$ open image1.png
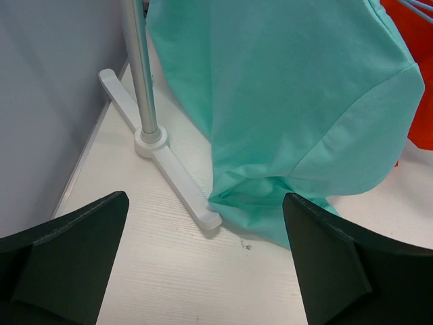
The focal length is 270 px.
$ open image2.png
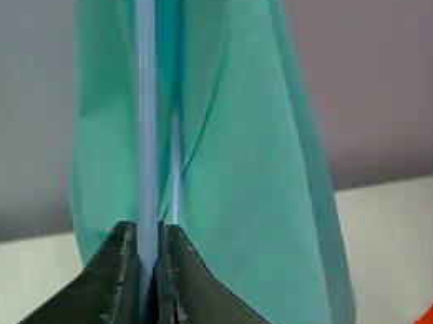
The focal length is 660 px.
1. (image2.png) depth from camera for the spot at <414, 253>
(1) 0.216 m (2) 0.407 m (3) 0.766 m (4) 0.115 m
3
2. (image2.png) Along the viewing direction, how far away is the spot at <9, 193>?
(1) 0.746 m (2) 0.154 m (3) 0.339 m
1
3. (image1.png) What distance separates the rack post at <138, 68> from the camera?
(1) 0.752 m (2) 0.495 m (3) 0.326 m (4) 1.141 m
3
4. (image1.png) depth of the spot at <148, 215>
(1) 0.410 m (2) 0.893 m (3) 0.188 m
1
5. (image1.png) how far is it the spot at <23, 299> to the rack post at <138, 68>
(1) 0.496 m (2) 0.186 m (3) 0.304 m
3
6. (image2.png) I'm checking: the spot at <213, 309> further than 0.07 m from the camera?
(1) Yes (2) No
1
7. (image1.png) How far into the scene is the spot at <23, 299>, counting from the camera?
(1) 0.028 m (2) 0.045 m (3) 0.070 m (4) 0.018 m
3
